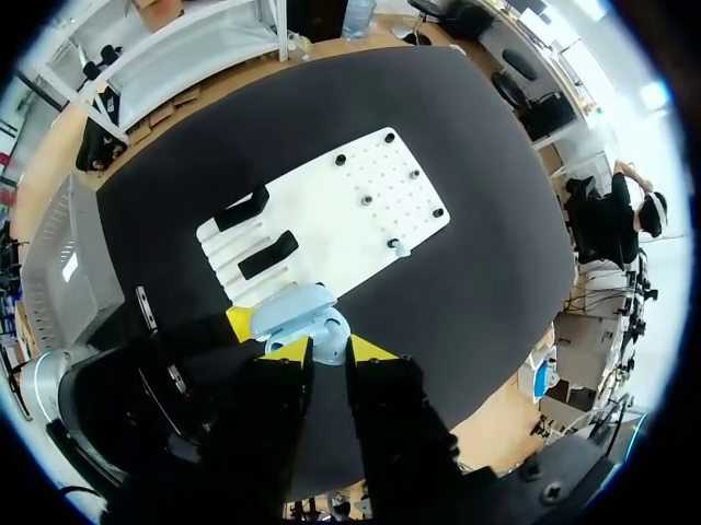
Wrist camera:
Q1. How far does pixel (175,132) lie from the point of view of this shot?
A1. 25 cm

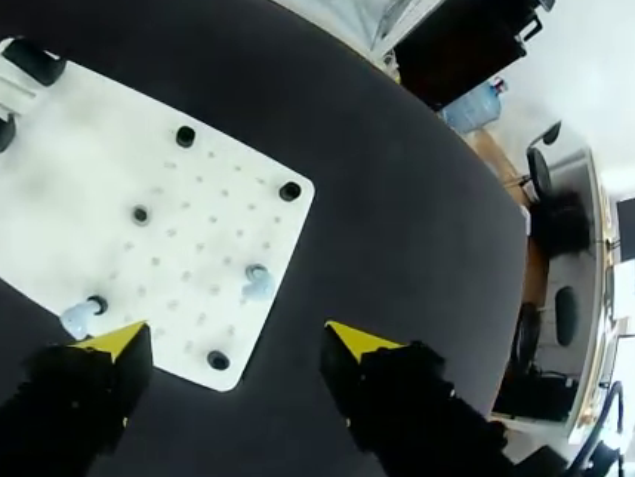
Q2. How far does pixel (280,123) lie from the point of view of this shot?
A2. 23 cm

